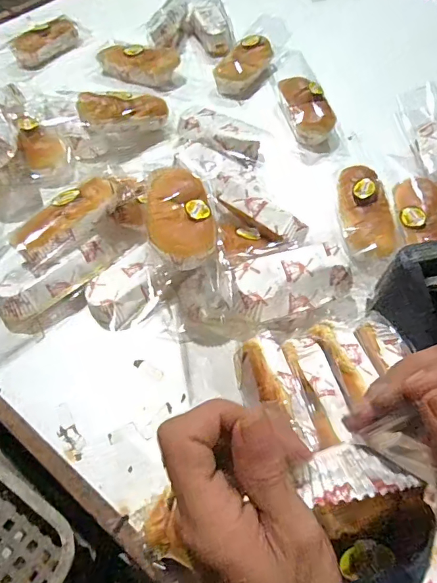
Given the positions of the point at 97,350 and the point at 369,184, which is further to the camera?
the point at 369,184

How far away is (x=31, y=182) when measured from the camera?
62.5cm

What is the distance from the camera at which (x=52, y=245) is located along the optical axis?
50.4 cm

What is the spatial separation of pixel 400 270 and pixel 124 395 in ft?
1.08

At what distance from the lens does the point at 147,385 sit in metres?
0.48

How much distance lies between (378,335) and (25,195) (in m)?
0.53

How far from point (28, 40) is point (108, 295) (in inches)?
24.82

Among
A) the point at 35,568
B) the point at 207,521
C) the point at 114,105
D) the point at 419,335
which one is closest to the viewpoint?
the point at 207,521

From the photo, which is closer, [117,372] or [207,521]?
[207,521]

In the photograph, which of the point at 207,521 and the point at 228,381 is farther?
the point at 228,381

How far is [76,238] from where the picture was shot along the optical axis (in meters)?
0.52

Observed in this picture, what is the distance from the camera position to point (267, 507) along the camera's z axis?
17.5 centimetres

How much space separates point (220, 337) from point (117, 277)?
144mm

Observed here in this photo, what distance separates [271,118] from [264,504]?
0.69 meters

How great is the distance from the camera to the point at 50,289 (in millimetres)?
500

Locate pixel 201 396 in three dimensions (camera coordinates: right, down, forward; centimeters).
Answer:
(-1.9, 11.7, 47.1)

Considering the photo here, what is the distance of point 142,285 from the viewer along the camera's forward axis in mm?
506

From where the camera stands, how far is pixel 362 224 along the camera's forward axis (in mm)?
555

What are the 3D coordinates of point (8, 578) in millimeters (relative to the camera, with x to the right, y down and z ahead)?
(-264, 361, 536)

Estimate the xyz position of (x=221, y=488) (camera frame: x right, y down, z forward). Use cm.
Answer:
(0.1, 8.0, 17.4)

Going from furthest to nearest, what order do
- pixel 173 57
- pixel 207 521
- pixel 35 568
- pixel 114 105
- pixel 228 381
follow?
pixel 173 57 → pixel 114 105 → pixel 35 568 → pixel 228 381 → pixel 207 521

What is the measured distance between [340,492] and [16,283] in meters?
0.43

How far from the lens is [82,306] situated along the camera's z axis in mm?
524
